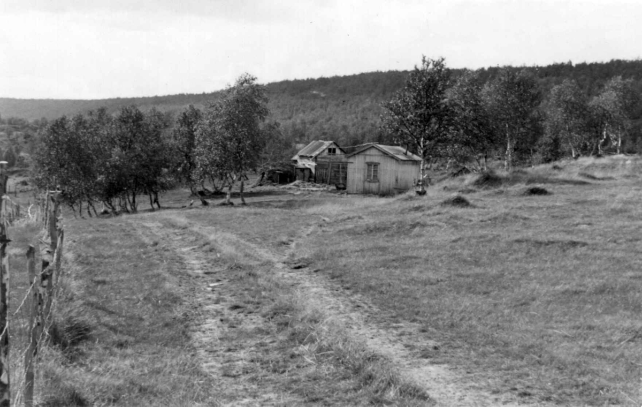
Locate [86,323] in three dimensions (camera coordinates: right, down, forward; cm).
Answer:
(-495, 253, 1138)

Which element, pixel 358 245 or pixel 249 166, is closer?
pixel 358 245

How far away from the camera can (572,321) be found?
12.0 m

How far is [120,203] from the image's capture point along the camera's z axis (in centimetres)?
5591

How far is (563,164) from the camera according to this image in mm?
50906

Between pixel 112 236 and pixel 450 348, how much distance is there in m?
19.2

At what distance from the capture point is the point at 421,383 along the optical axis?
354 inches

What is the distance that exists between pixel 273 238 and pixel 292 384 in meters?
14.5

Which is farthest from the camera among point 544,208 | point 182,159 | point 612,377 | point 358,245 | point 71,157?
point 182,159

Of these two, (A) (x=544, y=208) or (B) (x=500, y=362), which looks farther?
(A) (x=544, y=208)

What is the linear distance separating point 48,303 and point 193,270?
7.66 meters

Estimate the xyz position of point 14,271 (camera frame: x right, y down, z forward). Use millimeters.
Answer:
(-9424, 2095, 16516)

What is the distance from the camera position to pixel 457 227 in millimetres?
23625

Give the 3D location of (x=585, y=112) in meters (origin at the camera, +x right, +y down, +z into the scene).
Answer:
(35.88, -12.37, 72.94)

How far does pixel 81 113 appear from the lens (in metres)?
62.6

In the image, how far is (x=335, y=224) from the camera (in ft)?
91.4

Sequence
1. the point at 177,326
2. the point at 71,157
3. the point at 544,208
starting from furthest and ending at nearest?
the point at 71,157
the point at 544,208
the point at 177,326

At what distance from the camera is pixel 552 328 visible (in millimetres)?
11688

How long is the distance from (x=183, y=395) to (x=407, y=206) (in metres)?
23.9

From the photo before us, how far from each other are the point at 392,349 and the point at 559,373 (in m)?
2.99

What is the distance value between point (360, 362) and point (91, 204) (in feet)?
171

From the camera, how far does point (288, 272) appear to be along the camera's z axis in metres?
17.2

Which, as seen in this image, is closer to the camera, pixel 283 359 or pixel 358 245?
pixel 283 359
